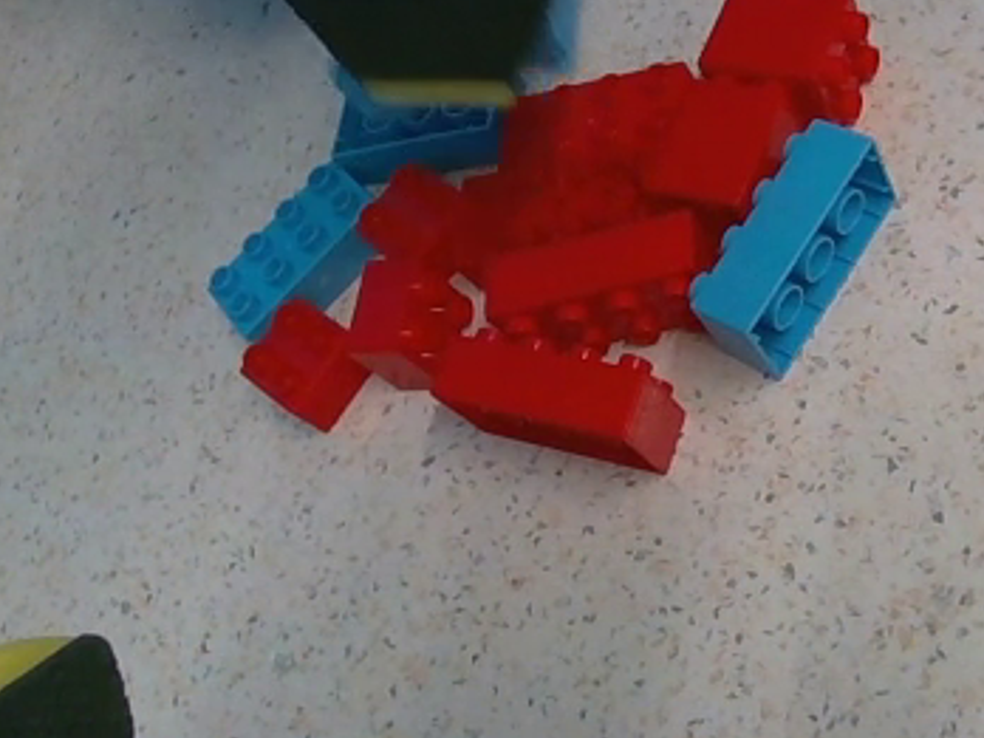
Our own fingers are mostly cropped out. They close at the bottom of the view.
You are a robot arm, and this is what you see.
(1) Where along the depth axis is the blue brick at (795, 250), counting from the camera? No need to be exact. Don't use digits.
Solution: two hundred eighty-five millimetres
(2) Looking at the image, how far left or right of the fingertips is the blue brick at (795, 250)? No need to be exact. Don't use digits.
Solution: thirty-seven millimetres to the right
